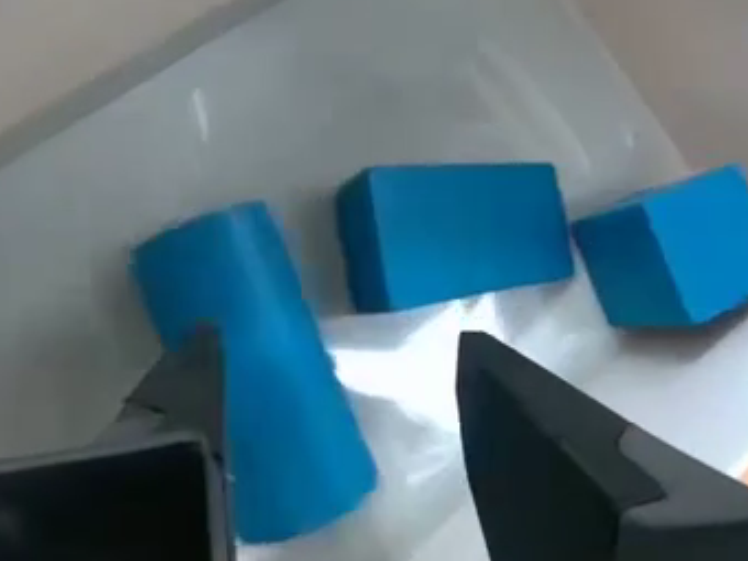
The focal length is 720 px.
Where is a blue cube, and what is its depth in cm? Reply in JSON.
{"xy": [680, 258], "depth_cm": 15.5}
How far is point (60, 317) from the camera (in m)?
0.149
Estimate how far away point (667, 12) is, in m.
0.171
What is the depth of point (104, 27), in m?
0.133
